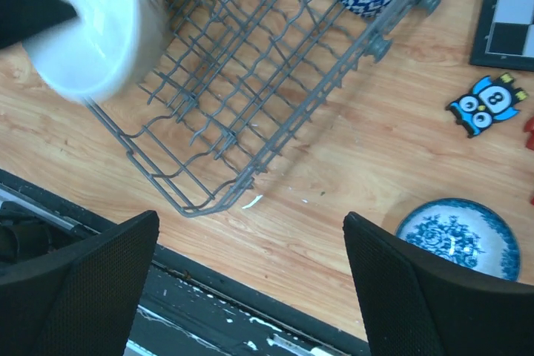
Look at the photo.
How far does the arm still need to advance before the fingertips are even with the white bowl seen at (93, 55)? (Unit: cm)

Close to 13.7 centimeters.

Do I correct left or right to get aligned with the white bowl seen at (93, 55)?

Looks like left.

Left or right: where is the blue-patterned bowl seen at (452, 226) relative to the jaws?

right

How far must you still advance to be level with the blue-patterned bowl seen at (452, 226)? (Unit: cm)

Something like 11.1 centimeters.

